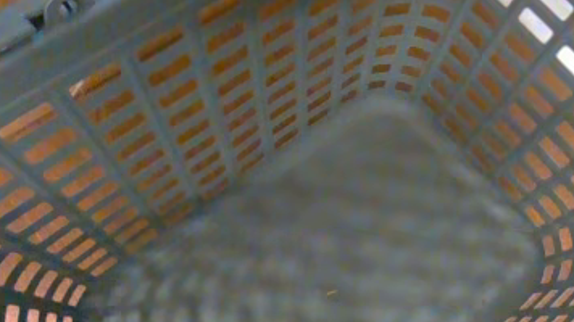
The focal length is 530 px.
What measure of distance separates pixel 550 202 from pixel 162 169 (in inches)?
11.82

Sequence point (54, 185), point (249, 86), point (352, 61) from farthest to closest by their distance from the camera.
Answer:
point (352, 61)
point (249, 86)
point (54, 185)

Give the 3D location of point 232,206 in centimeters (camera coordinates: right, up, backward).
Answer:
(-4.6, -4.0, -45.5)

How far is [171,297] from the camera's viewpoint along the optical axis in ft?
1.402

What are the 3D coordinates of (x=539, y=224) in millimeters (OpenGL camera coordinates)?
(217, -54, -430)

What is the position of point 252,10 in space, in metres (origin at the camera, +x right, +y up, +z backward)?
(-0.018, 0.082, -0.299)

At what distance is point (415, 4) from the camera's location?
0.384m

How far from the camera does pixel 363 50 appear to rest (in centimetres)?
41.6

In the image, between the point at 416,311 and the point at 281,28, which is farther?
the point at 416,311

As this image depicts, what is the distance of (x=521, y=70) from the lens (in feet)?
1.163

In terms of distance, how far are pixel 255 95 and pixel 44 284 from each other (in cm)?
19.3

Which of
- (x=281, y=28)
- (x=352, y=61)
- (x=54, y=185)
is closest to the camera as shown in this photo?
(x=54, y=185)

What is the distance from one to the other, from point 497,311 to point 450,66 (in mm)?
208

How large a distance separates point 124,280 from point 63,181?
0.490ft

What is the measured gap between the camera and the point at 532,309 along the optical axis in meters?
0.387

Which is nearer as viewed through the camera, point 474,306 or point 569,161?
point 569,161

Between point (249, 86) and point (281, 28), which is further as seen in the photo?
point (249, 86)

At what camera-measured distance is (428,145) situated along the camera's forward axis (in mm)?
479

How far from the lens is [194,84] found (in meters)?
0.318

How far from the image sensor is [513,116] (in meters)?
0.386

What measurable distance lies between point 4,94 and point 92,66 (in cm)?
4.0

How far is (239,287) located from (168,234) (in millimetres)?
73

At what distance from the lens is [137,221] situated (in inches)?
15.63
